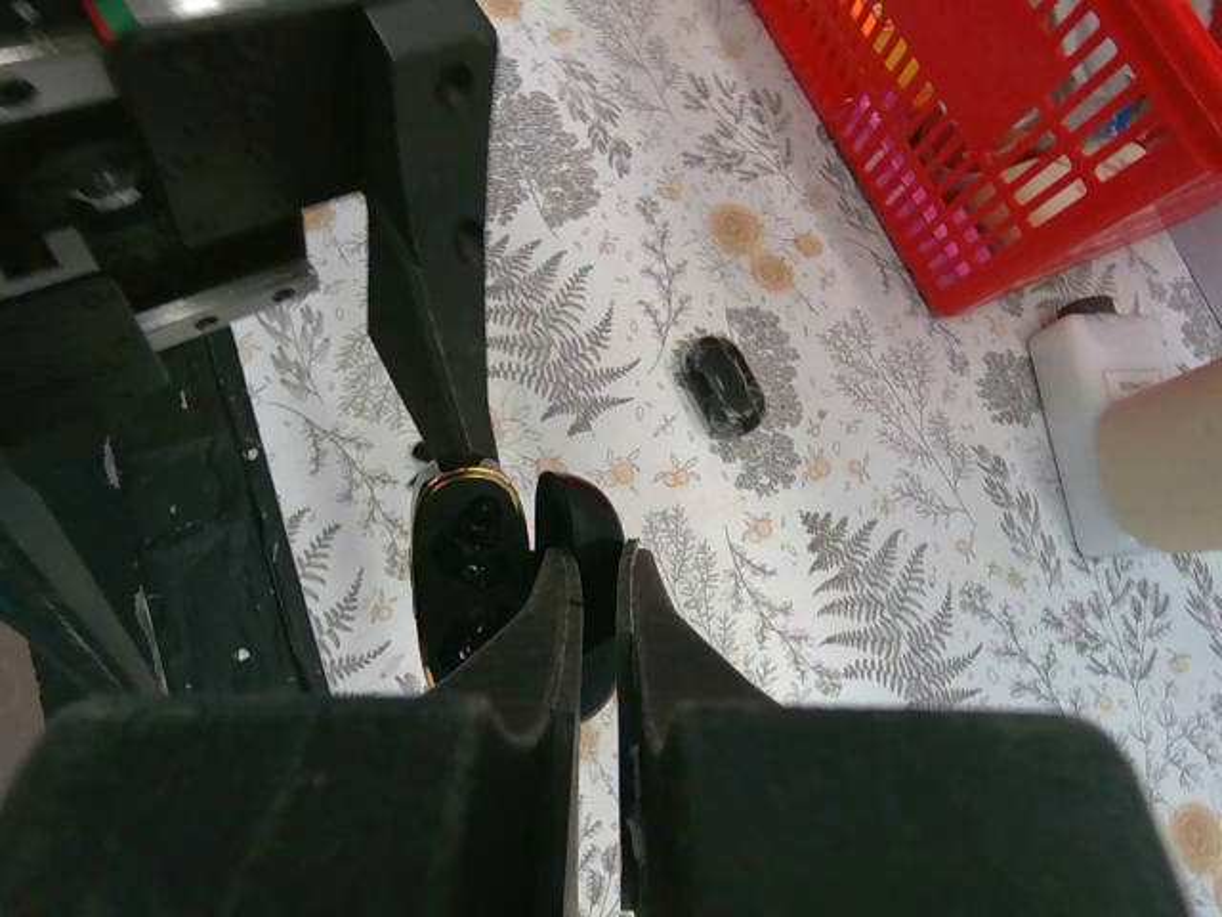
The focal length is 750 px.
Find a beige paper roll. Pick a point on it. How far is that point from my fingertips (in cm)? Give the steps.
Where the fingertips would meet: pixel (604, 563), depth ≈ 14.9 cm
Beige paper roll: pixel (1159, 434), depth ≈ 43.3 cm
Forward = object depth - fingertip depth = 43.3 - 14.9 = 28.4 cm
Right of the fingertips ≈ 32.2 cm
Down from the fingertips ≈ -3.8 cm
Distance = sqrt(forward^2 + right^2 + down^2) = sqrt(28.4^2 + 32.2^2 + (-3.8)^2) = 43.1 cm
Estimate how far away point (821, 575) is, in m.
0.47
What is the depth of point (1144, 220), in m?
0.44
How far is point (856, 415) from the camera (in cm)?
50.6
